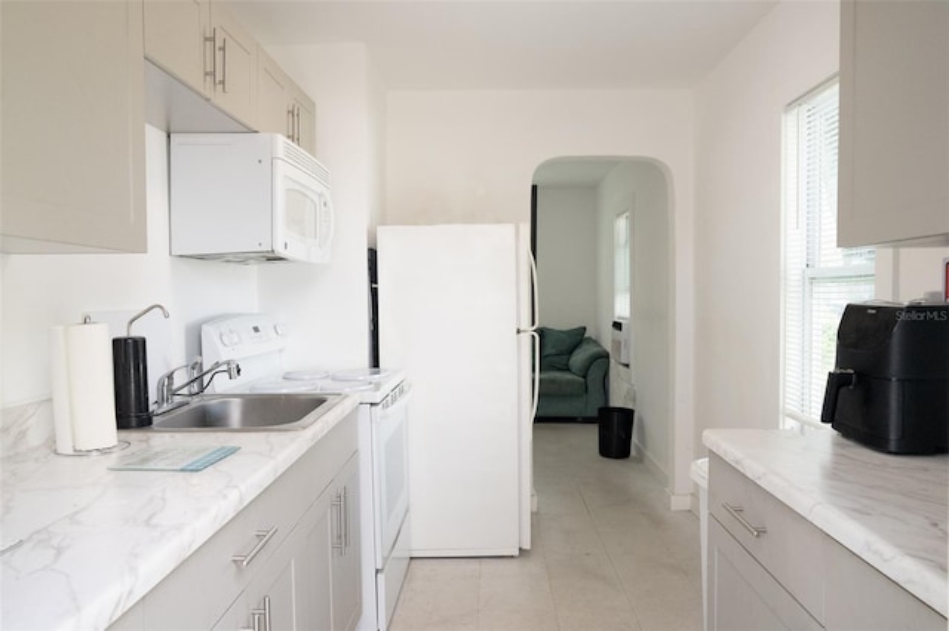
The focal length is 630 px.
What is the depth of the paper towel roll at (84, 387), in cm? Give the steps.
Edges: (78, 322), (87, 453)
Real size ≈ 31.1 cm
Size in pixels = √((87 − 78)² + (453 − 322)²) = 131 px
Distance = focal length × real size ÷ size in pixels = 630 × 31.1 ÷ 131 = 149.6 cm
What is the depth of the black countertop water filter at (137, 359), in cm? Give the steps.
Edges: (144, 308), (125, 429)
Real size ≈ 34.5 cm
Size in pixels = √((144 − 125)² + (429 − 308)²) = 122 px
Distance = focal length × real size ÷ size in pixels = 630 × 34.5 ÷ 122 = 178.2 cm
